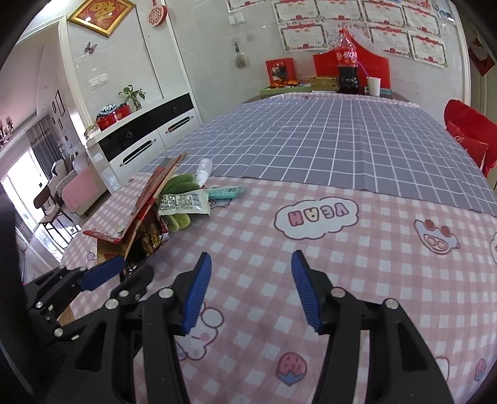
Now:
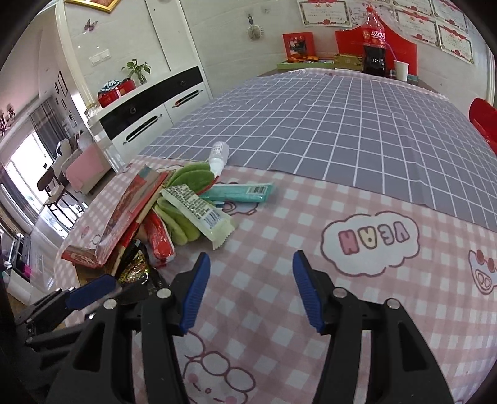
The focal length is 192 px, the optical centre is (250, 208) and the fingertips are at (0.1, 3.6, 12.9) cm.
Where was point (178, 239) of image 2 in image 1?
[173, 227]
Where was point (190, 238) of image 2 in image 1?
[181, 226]
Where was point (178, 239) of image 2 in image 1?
[173, 227]
